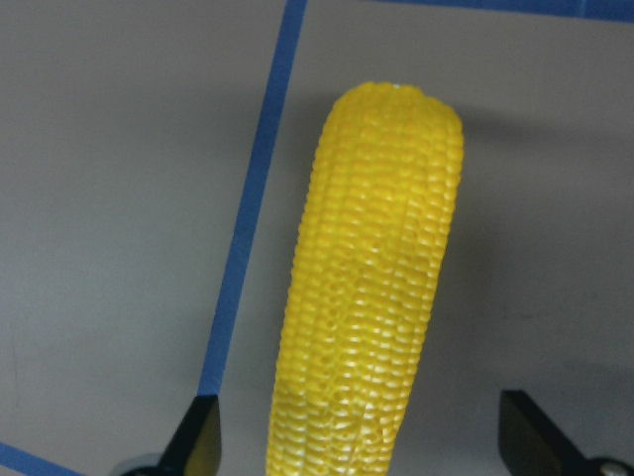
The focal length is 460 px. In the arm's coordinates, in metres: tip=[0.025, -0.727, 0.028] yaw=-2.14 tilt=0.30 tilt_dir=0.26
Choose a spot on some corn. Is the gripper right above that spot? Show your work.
Corn: pixel (388, 158)
Going straight down, the gripper lands at: (355, 404)
Error right in the picture ≈ 0.016 m
Error up in the picture ≈ 0.081 m
Picture right, in the arm's axes = (cos(yaw), sin(yaw)) = (cos(-2.14), sin(-2.14)) = (-0.539, -0.842)
Picture up, in the arm's axes = (-sin(yaw), cos(yaw)) = (0.842, -0.539)
Move = error right × picture right + error up × picture up = 0.016 × (-0.539, -0.842) + 0.081 × (0.842, -0.539) = (0.060, -0.057) m
Goal = tip + move = (0.025, -0.727) + (0.060, -0.057) = (0.085, -0.784) m
Distance to move = √(0.060² + (-0.057)²) = 0.083 m
Lined up (within 0.02 m)? 0.083 ≥ 0.02, so no
